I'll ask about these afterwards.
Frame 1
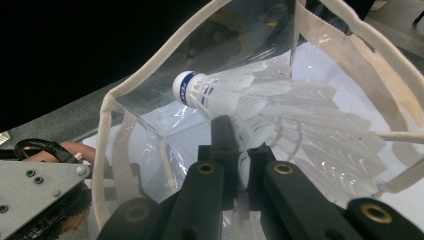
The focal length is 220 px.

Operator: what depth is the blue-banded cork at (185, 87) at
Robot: 18.2 cm.
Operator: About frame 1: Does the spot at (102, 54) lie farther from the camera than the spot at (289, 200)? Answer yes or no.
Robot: Yes.
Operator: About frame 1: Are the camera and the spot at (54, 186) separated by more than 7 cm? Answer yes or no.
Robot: Yes.
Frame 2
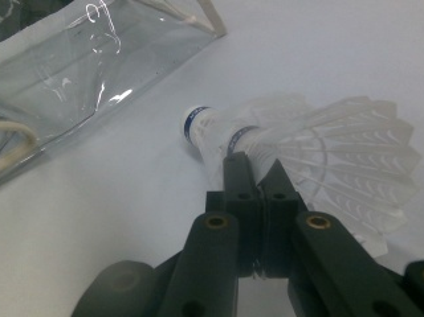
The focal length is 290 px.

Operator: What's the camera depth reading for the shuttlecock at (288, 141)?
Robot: 12.0 cm.
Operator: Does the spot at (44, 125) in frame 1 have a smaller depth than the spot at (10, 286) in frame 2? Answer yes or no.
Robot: No.
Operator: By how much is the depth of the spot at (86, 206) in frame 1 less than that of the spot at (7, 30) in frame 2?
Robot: 18.6 cm.
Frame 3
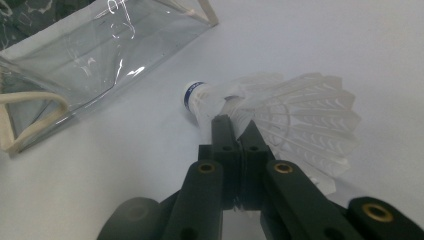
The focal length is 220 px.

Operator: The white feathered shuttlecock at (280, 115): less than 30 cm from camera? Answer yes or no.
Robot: Yes.
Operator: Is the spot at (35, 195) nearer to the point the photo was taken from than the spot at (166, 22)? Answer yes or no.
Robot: Yes.
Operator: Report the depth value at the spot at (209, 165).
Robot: 7.3 cm.
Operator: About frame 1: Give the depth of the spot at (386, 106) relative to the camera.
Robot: 17.6 cm.
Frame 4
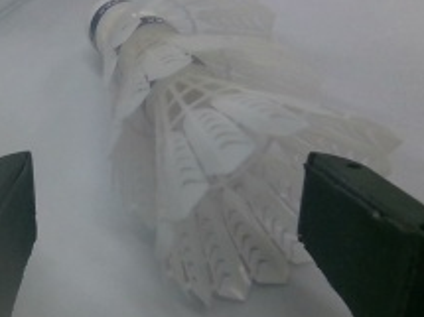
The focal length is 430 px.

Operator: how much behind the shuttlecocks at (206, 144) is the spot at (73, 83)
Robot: 8.2 cm.
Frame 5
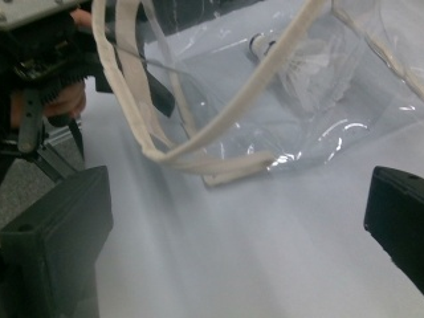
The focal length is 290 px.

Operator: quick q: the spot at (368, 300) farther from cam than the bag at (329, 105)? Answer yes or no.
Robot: No.
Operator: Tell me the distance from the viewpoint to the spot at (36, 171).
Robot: 128.8 cm.
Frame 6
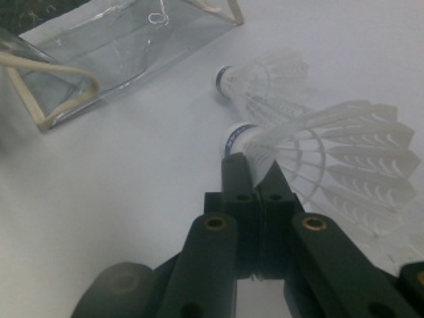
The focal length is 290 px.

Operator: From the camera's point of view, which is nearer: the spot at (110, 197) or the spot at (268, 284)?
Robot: The spot at (268, 284).
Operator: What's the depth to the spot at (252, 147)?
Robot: 12.5 cm.
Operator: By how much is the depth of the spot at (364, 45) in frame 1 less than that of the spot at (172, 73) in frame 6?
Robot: 11.5 cm.
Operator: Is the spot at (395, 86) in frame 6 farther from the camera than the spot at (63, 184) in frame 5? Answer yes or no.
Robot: Yes.
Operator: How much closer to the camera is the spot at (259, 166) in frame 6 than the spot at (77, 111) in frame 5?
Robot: 16.2 cm.
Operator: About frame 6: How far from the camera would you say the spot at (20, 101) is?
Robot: 32.1 cm.
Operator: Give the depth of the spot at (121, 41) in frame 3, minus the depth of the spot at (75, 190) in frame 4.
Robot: 12.3 cm.
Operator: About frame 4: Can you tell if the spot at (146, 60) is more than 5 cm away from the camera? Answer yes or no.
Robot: Yes.
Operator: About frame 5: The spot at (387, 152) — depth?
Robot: 27.0 cm.
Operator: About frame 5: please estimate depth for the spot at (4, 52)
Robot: 20.3 cm.
